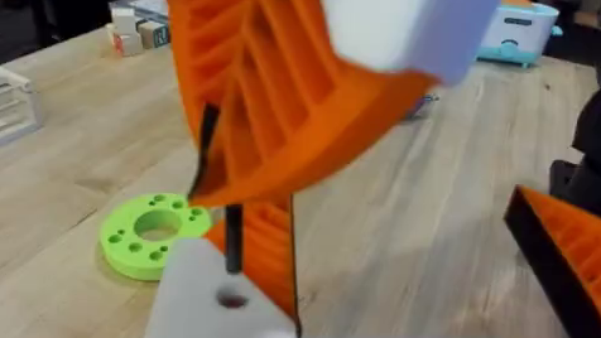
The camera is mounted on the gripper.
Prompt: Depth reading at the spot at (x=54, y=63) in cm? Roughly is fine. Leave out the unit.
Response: 64

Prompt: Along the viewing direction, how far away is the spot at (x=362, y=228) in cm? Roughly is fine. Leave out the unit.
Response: 42

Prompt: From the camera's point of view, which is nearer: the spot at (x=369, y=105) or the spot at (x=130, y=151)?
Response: spot at (x=369, y=105)

